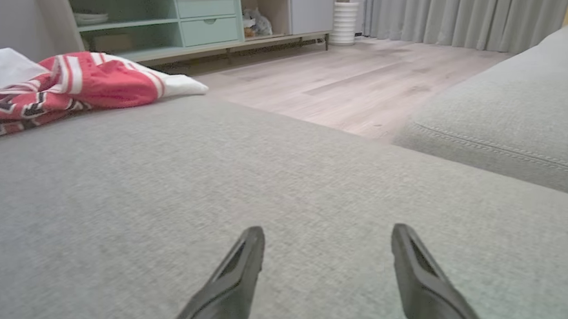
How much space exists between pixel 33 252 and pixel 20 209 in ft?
0.162

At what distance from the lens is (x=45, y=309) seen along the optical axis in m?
0.118

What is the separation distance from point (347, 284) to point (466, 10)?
366.8 centimetres

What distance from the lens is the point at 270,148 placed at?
247 mm

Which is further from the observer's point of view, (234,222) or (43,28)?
(43,28)

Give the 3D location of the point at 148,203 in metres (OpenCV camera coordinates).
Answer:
(-0.072, 0.024, 0.178)

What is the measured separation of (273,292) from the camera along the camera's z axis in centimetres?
11.5

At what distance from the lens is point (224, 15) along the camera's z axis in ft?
7.318

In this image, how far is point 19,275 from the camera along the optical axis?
0.448 ft

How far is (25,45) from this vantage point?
187.6cm

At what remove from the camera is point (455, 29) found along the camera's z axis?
313.6 cm

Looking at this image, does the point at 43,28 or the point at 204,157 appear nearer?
the point at 204,157

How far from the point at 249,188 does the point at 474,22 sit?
11.782 ft

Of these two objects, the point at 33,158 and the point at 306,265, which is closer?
the point at 306,265

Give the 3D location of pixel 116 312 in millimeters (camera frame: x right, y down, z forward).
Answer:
(-60, 55, 114)

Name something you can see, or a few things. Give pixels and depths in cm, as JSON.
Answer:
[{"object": "low cabinet", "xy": [186, 16], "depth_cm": 206.9}, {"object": "garment", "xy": [39, 91], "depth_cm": 35.2}]

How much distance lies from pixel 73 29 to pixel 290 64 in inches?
51.92

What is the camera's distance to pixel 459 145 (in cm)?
37.5
